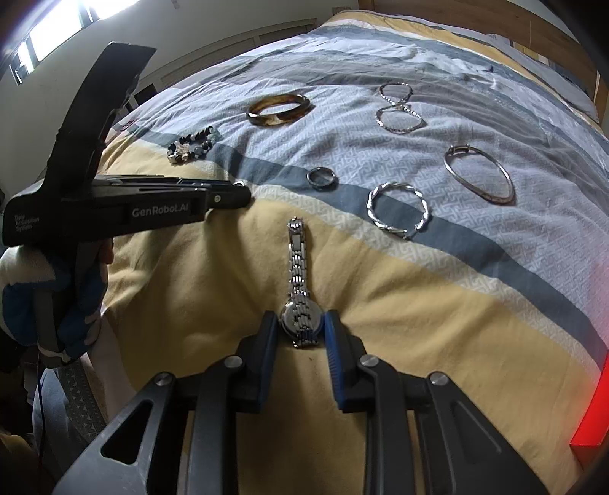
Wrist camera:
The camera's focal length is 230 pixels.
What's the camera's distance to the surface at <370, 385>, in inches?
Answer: Maybe 2.7 inches.
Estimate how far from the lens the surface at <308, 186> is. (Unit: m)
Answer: That's 0.160 meters.
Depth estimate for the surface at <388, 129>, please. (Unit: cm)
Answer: Its depth is about 18.0 centimeters.
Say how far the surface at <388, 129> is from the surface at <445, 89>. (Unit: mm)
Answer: ~191 millimeters
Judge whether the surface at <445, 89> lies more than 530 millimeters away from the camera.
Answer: no
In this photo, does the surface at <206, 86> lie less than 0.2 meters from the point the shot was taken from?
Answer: no
